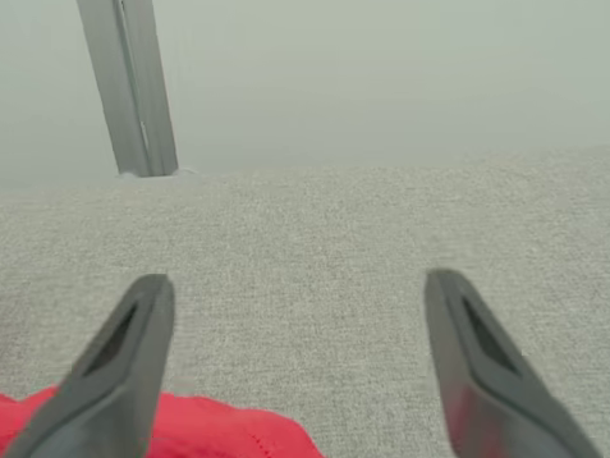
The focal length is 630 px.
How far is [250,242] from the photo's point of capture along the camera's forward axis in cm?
35.2

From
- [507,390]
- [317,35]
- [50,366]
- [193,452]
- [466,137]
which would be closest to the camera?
[507,390]

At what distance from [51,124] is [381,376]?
1.963 ft

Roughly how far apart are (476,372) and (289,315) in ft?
0.687

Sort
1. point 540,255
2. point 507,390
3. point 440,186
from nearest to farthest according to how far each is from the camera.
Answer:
point 507,390 → point 540,255 → point 440,186

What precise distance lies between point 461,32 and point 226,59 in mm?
255

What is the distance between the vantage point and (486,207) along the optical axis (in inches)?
15.04

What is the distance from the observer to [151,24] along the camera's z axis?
2.218 feet

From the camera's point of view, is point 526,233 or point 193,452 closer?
point 193,452

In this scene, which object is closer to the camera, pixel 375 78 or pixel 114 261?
pixel 114 261

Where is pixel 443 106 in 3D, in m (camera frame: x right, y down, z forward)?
(0.158, -0.139, 0.733)

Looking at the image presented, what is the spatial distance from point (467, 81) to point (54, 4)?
1.498ft

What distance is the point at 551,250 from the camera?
0.337 m

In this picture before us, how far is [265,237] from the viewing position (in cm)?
35.7

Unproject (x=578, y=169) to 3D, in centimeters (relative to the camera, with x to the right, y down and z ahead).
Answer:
(18.4, -4.0, 43.4)

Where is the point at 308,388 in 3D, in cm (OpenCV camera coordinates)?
(0.2, 6.4, 25.4)

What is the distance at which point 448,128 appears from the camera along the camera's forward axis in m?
0.746

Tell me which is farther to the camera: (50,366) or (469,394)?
(50,366)

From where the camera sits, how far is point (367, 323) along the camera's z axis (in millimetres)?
287

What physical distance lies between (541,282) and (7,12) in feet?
2.013

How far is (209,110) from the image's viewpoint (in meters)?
0.726

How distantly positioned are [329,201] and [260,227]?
0.174 ft

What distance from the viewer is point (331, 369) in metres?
0.263
